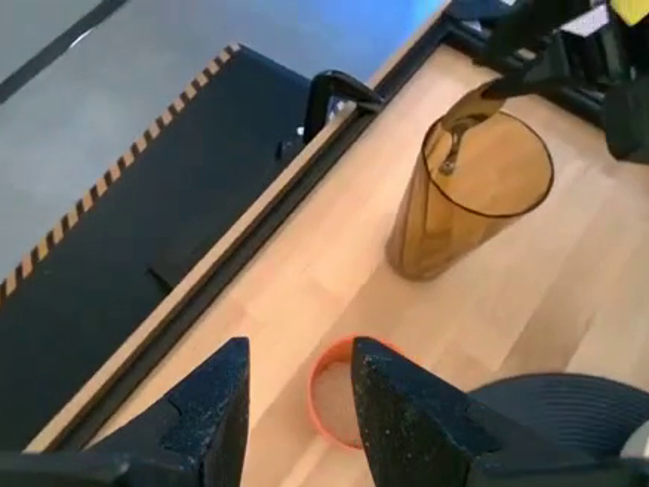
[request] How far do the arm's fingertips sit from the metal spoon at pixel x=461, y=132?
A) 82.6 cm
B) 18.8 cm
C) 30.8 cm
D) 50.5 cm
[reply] C
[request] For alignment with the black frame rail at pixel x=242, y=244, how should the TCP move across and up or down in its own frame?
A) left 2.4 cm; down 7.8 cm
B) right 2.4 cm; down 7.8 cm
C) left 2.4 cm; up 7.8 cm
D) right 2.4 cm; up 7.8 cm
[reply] A
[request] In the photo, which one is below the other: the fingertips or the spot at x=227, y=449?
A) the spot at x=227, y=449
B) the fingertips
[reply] A
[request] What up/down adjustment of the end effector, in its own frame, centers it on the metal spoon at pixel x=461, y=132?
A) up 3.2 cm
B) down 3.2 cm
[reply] A
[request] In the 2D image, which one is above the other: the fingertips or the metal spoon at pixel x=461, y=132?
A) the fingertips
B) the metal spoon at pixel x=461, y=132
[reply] B
